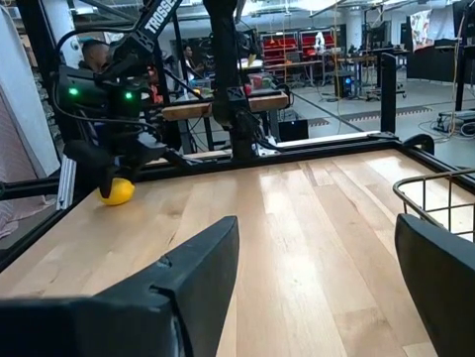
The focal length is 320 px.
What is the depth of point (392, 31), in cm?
447.3
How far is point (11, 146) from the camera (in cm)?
271.6
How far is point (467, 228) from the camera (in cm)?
43.0
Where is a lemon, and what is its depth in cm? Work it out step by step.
Pixel: (123, 188)
Opposite edges: (103, 202), (130, 182)
Apparent span = √((130 - 103)² + (202 - 182)²) = 34 px
Actual span ≈ 6.1 cm
Distance from the camera = focal length × actual span / apparent span = 320 × 6.1 / 34 = 57.4 cm
